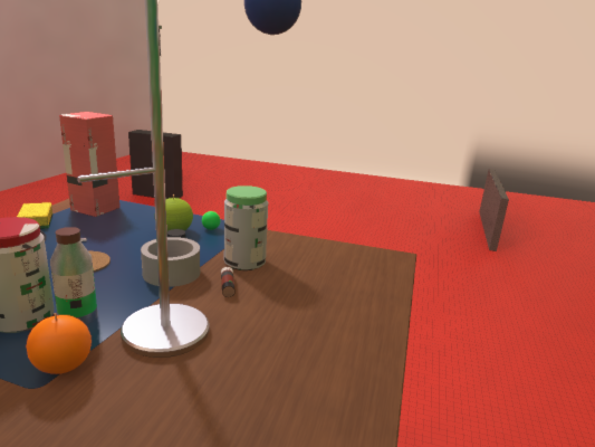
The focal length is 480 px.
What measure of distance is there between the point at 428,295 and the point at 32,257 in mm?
2369

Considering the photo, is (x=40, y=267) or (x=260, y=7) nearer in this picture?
(x=260, y=7)

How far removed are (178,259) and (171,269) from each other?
0.066ft

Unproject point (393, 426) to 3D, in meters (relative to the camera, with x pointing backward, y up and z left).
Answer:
(-0.520, -0.222, -0.105)

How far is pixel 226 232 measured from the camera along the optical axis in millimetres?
841

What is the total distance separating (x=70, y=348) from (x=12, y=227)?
0.633 feet

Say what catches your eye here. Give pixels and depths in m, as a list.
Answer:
- battery (228, 282): 0.763 m
- jar (11, 273): 0.596 m
- ball (272, 2): 0.452 m

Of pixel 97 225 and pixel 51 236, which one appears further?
pixel 97 225

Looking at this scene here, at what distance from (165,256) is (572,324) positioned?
2513 millimetres

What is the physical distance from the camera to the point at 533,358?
86.25 inches

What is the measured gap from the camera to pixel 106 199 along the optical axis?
3.522ft

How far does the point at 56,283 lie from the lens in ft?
2.07

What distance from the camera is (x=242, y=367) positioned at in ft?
1.96

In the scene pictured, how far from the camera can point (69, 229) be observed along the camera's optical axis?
0.64 metres

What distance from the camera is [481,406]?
1.86 m

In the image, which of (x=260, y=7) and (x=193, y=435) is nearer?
(x=260, y=7)

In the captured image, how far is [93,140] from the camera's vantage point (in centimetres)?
100.7

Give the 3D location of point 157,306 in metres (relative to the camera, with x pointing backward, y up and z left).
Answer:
(-0.691, -0.122, 0.205)
